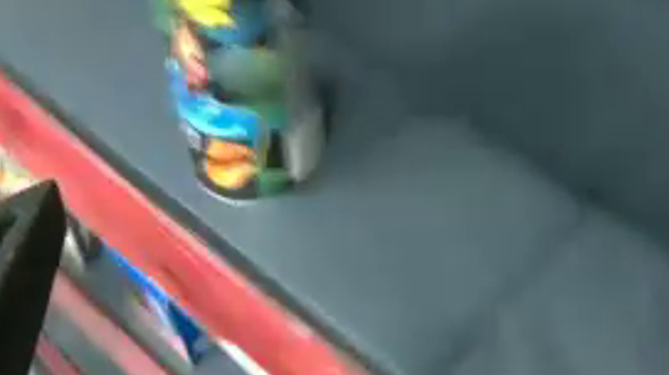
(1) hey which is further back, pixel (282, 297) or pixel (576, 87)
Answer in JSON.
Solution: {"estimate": "pixel (576, 87)"}
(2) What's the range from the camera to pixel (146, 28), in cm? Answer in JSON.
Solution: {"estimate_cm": 45.7}
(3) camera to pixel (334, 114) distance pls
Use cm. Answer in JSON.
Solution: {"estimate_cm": 41.4}
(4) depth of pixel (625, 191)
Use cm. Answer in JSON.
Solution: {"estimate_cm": 38.2}
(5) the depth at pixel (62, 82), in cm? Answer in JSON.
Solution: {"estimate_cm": 43.6}
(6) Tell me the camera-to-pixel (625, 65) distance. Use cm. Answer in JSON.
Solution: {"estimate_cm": 42.8}
